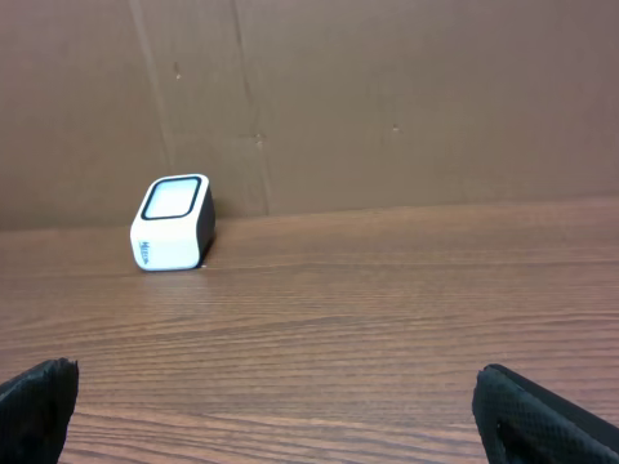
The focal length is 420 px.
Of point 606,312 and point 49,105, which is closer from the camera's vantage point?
point 606,312

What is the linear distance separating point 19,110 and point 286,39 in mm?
445

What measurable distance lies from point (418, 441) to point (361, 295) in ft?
0.56

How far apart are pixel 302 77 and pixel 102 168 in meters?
0.36

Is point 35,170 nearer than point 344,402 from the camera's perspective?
No

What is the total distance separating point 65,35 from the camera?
0.57m

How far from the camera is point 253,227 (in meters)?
0.62

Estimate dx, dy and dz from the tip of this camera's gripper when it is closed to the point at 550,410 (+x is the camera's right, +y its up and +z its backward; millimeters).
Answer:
(48, 4, 21)

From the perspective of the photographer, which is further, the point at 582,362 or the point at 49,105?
the point at 49,105

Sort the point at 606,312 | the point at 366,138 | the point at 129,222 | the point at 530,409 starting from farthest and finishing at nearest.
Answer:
the point at 129,222 → the point at 366,138 → the point at 606,312 → the point at 530,409

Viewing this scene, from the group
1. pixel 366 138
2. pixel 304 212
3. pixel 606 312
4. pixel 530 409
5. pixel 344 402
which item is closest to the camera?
pixel 530 409

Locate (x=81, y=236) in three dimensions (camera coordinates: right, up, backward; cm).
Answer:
(-37.5, -0.7, -66.0)

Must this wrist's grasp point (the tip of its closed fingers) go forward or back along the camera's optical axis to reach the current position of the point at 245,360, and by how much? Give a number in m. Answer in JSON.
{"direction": "forward", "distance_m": 0.271}

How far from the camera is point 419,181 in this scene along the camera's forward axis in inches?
23.58

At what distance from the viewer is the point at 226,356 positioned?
37.2cm

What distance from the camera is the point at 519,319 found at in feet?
1.25

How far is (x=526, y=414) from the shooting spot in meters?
0.08

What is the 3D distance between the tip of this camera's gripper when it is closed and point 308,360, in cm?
27.5

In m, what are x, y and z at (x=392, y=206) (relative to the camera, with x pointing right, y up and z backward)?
(0.120, 0.037, -0.623)

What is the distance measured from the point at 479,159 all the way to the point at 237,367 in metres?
0.42

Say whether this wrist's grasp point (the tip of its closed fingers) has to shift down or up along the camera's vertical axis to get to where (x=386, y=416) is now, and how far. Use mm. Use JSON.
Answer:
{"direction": "down", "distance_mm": 96}

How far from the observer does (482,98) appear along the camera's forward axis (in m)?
0.54

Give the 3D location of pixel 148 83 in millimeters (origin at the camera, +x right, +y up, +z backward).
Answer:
(-231, 215, -583)

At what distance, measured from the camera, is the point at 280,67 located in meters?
0.55

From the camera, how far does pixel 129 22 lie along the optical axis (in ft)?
1.79

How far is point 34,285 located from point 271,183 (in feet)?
1.17

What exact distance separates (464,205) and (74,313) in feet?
1.72
